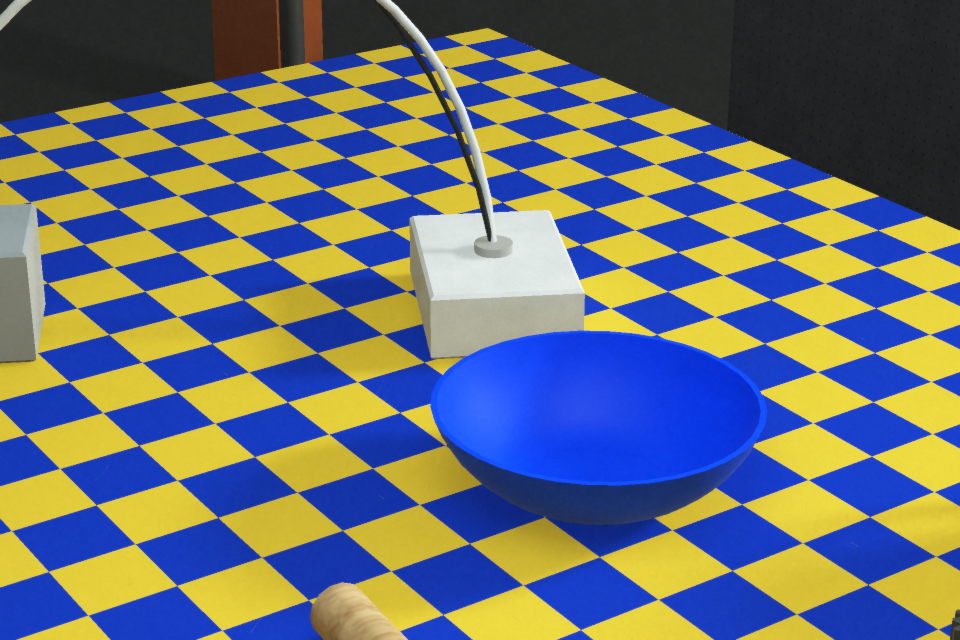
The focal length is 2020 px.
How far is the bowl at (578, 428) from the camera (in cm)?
92.3
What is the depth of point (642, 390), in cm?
100.1
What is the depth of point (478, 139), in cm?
139.5
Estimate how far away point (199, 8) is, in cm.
427.3
